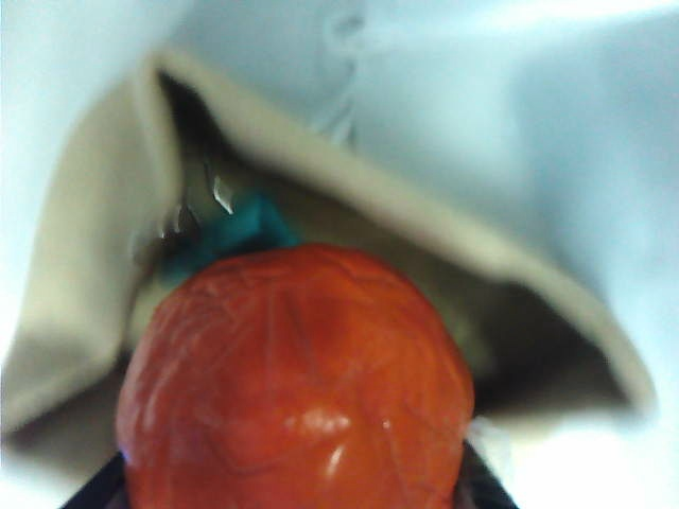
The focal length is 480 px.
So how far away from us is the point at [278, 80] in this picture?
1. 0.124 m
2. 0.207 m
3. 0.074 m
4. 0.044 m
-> 1
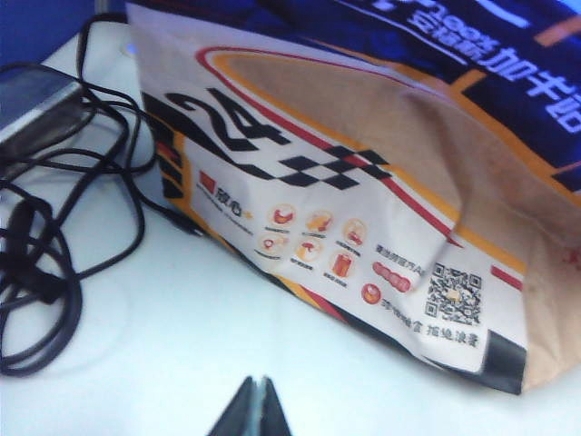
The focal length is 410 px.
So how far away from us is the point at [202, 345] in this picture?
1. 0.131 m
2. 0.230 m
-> 2
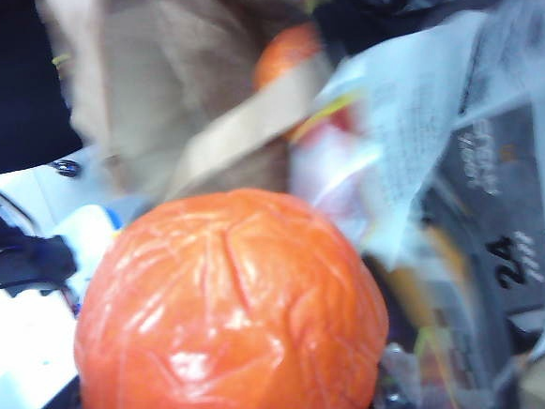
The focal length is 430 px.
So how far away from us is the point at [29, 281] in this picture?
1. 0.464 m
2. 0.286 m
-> 1
